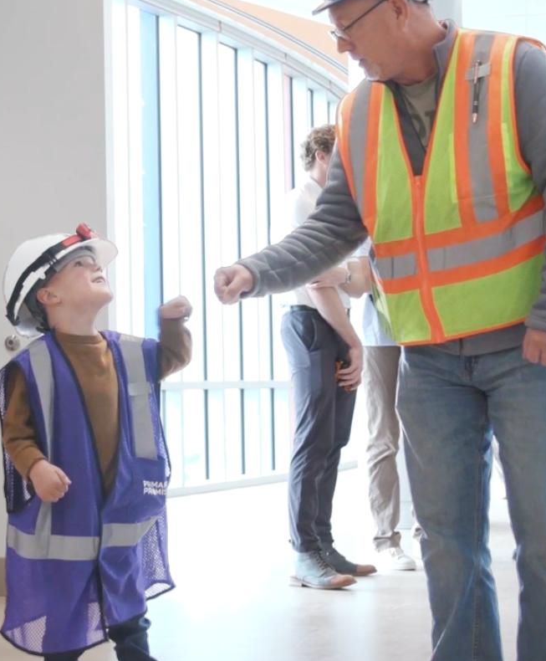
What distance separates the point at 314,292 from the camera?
13.9ft

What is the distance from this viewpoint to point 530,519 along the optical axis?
2227 millimetres

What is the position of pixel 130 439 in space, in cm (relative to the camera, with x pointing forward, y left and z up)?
(248, 29, -22)

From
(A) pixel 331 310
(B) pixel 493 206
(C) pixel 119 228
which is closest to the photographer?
(B) pixel 493 206

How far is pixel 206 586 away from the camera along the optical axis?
14.8 ft

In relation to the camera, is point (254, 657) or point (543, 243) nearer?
point (543, 243)

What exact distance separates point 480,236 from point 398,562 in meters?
2.68

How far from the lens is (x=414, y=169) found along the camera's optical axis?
2.29 m

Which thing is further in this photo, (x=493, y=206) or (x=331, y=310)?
(x=331, y=310)

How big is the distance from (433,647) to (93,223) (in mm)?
2284

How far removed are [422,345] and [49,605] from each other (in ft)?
2.92

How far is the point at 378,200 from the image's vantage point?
2.34m

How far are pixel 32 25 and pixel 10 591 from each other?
2555mm

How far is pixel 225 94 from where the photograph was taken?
10.9 m

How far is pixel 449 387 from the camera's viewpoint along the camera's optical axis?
7.64 ft

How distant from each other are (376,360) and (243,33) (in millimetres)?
6642

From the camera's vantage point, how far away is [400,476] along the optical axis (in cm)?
594

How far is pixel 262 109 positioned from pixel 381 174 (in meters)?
9.44

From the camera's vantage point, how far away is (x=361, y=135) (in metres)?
2.40

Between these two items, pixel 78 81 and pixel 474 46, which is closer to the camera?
pixel 474 46

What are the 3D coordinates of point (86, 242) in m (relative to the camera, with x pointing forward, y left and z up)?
(2.53, 0.39, 0.18)

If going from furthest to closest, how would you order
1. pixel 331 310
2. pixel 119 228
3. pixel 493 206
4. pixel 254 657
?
pixel 119 228, pixel 331 310, pixel 254 657, pixel 493 206

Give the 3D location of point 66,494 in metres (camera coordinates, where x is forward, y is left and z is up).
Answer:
(2.41, 0.41, -0.33)
